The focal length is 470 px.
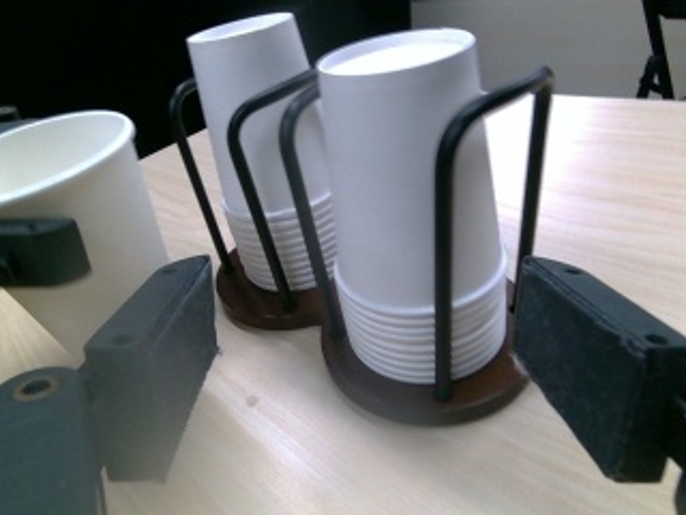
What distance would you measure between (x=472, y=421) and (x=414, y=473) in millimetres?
34

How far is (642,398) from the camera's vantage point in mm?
69

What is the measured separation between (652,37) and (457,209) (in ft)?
3.424

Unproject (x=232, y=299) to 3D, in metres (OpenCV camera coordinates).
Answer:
(-0.068, 0.026, 0.283)

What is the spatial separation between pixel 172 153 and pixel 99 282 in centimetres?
43.6

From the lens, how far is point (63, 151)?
0.194 meters

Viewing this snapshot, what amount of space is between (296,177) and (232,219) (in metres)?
0.085

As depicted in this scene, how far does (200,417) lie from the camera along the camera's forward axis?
22.7 cm

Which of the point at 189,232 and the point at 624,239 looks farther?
the point at 189,232

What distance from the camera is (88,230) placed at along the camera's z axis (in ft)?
0.495

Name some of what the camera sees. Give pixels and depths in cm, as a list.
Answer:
- held cup (65, 204): 14.3 cm

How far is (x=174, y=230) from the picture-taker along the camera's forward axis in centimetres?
39.1

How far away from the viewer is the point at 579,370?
0.267ft

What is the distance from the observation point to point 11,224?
0.444 feet

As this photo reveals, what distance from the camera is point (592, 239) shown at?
28.9 centimetres

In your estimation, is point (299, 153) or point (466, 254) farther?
point (299, 153)

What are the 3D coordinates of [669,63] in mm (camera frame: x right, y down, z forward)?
(897, -534, 1304)

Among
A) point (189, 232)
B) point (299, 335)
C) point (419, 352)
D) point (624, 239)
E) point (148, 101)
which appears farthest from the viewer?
point (148, 101)
